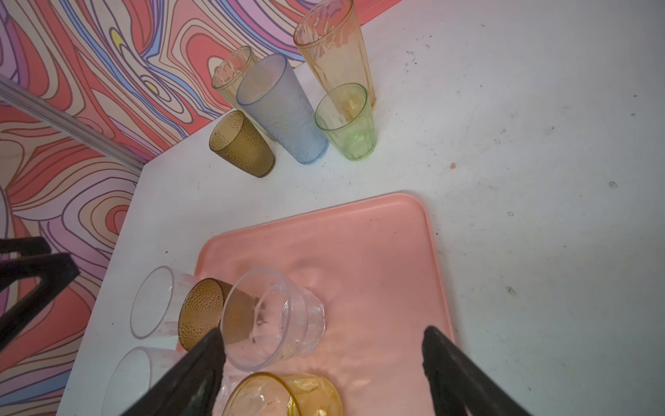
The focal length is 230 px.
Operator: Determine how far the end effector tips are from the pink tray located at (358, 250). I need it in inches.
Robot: 7.9 in
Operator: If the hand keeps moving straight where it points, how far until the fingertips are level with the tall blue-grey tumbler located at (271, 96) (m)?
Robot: 0.243 m
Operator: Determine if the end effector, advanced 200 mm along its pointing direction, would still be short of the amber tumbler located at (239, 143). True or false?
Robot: true
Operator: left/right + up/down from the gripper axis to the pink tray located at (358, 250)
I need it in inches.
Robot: 2.1 in to the right, 3.5 in down
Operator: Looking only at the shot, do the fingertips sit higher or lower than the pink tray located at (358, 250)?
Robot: lower
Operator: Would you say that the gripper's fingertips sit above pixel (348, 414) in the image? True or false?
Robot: true
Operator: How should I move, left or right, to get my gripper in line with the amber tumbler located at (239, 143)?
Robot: left
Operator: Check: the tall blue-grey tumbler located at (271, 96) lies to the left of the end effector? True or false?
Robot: true
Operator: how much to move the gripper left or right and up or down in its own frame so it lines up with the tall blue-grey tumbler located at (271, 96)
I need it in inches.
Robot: 2.1 in to the left, 2.9 in up
